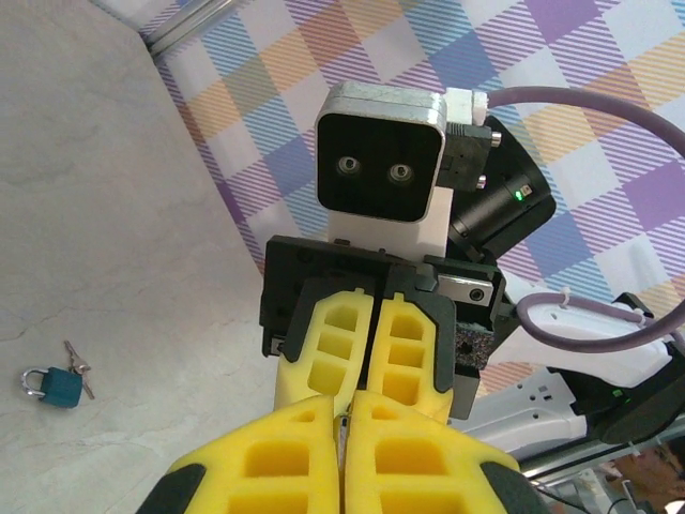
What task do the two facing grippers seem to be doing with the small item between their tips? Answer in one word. Handover
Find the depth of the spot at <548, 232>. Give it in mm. around 723 mm
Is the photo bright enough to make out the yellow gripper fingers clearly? Yes, the scene is well lit and the yellow fingers are clearly visible.
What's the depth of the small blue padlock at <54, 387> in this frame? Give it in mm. around 296 mm
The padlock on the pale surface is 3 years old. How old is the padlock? The padlock is 3 years old.
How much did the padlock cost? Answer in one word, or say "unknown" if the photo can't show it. Unknown
